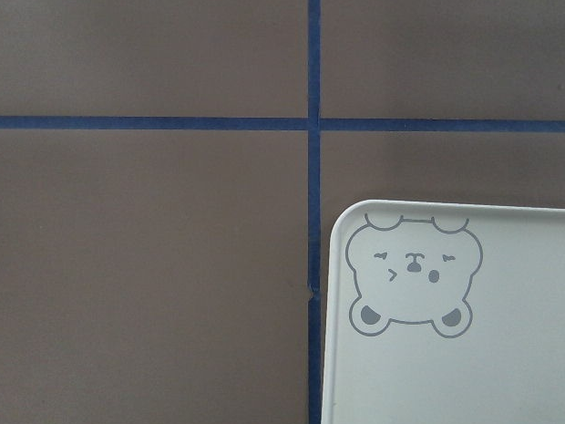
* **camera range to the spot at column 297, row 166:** 34.2 centimetres.
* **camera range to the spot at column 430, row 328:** 34.7 centimetres.
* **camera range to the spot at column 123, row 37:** 33.3 centimetres.
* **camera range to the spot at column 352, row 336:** 34.4 centimetres.
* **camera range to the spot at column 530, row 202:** 35.3 centimetres.
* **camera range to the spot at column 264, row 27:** 33.8 centimetres.
